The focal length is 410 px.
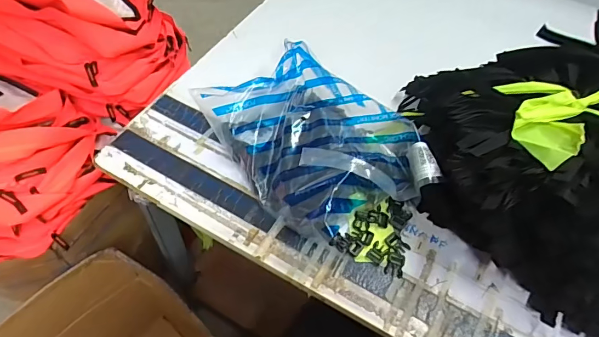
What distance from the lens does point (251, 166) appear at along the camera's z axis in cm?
58.6

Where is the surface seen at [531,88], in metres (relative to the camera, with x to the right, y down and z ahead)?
(0.298, -0.103, 0.540)

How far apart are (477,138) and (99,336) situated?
1.136 metres

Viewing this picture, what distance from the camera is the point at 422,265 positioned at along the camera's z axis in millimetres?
550

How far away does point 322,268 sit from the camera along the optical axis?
536mm

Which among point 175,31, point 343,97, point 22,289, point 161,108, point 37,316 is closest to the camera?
point 343,97

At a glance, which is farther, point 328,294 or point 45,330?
point 45,330

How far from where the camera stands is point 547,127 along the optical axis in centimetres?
47.9

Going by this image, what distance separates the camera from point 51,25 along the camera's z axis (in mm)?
727

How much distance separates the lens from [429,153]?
0.553 meters

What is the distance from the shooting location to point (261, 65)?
78.3cm

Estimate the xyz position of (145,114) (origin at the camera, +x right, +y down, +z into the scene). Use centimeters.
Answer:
(-26.0, -9.0, 68.4)

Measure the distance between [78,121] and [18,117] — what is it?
0.159m

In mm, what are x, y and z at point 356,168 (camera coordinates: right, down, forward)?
(74, 0, 543)

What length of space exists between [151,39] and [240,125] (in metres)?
0.417

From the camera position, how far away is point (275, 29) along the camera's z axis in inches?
33.96

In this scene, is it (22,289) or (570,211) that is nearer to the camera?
(570,211)

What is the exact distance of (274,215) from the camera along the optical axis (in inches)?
22.74

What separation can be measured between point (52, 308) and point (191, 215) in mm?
482

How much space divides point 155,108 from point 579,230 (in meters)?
0.620

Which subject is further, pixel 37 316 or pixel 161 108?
pixel 37 316

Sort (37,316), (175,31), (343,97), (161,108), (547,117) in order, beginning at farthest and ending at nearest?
(175,31) > (37,316) > (161,108) > (343,97) > (547,117)

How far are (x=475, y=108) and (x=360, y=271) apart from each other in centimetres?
25.2
